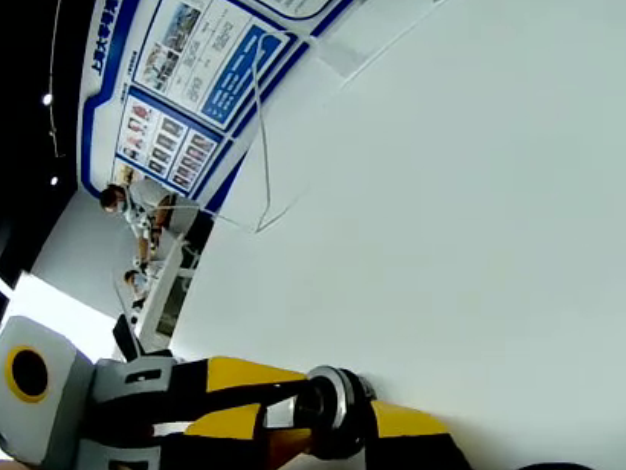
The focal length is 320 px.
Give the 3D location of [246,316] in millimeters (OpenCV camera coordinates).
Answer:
(-64, 78, 298)

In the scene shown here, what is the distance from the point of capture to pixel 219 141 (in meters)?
2.868

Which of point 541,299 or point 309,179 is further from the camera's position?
point 309,179

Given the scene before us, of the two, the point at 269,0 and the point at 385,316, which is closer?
the point at 385,316

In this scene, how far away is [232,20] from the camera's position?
185.9 centimetres

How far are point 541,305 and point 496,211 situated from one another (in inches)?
1.91

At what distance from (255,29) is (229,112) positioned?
82.6cm

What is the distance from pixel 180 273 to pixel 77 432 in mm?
2056

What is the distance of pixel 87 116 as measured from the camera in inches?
109.82

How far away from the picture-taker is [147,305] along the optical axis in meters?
1.917

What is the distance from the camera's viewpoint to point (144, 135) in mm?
2921

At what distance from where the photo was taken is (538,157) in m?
0.111

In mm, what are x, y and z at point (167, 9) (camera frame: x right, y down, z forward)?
(-1069, -1682, 1785)

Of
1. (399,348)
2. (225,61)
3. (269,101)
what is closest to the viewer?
(399,348)

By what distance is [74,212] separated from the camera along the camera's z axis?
151.40 inches

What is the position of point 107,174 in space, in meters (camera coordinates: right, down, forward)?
(-2.663, -0.822, 3.556)

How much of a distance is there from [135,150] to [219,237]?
321.0 centimetres

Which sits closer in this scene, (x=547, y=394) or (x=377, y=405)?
(x=547, y=394)

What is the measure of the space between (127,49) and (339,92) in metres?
2.705

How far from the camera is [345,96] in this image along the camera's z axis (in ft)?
1.276

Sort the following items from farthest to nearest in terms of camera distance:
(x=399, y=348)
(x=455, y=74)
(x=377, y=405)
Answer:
(x=455, y=74), (x=399, y=348), (x=377, y=405)

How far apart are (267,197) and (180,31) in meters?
2.317

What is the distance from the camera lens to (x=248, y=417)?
85 millimetres
